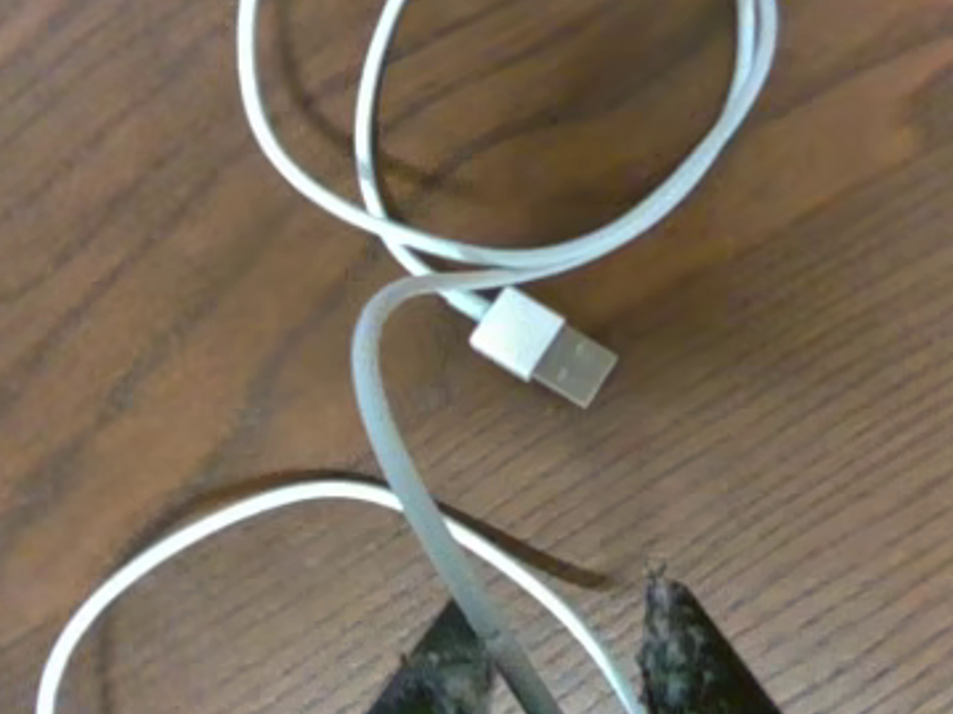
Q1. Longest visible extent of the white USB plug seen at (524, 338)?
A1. 26 mm

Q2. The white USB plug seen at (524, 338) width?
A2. 14 mm

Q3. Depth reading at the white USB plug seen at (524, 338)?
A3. 168 mm

